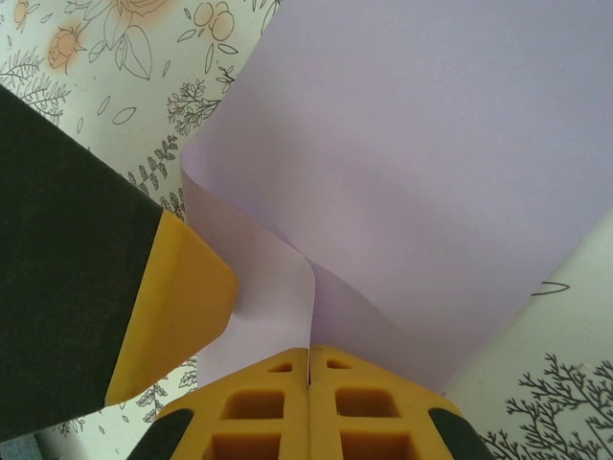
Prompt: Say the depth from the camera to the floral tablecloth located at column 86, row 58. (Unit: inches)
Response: 6.0

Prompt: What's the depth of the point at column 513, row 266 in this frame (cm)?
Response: 7.8

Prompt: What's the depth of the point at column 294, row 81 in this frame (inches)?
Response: 4.2

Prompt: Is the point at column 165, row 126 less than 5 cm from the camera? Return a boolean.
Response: false

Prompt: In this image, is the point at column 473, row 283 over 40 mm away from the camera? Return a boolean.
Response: true

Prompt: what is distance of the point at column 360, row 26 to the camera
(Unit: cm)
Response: 9.8

